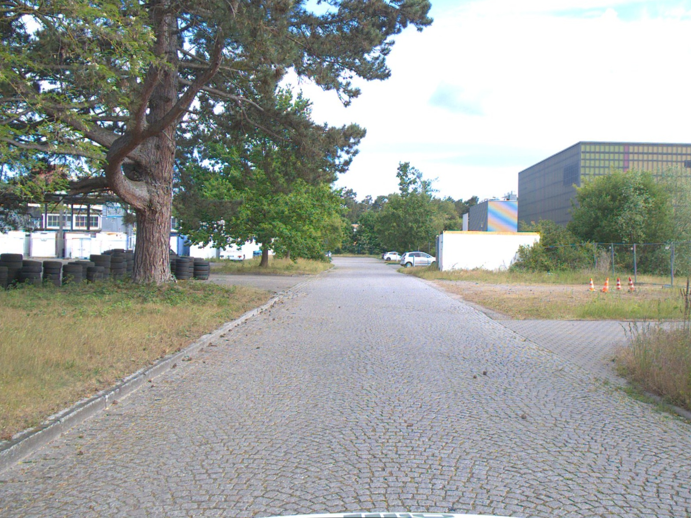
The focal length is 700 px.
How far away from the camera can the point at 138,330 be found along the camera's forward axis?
10.5 m

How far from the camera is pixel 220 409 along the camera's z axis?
23.1ft

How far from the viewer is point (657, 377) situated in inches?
339

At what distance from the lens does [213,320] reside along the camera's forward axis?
1374 centimetres

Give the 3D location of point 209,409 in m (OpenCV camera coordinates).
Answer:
(-1.36, 1.43, 7.01)

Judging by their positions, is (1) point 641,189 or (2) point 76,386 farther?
(1) point 641,189

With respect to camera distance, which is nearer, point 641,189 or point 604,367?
point 604,367

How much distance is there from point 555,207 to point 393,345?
186 ft

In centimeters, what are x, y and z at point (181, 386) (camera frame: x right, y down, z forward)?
(-198, 146, 846)

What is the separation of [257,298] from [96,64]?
1197 centimetres

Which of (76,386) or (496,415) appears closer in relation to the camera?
(496,415)

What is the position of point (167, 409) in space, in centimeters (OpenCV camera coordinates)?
(-179, 145, 707)

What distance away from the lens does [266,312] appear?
1836 cm

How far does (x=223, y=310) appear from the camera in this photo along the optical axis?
16.3 m

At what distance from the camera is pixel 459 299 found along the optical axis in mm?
23875

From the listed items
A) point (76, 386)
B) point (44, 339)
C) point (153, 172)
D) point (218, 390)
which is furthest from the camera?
point (153, 172)

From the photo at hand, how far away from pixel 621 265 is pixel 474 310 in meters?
26.9

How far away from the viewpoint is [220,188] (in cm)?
4055

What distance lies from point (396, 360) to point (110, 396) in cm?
432

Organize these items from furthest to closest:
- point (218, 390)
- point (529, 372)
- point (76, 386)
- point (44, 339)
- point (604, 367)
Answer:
point (604, 367), point (529, 372), point (44, 339), point (218, 390), point (76, 386)

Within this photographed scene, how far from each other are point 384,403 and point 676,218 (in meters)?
43.9

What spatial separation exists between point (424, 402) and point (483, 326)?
797 centimetres

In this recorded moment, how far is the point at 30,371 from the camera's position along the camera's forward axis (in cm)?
725
